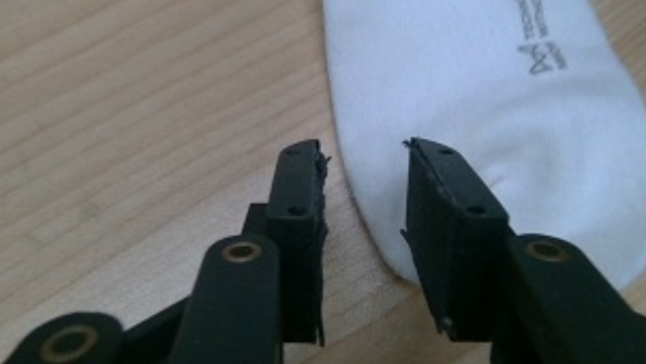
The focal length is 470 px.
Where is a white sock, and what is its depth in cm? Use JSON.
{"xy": [475, 67], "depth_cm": 12.2}
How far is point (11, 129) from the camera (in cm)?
13.6
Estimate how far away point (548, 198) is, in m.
0.102
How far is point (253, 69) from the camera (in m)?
0.140
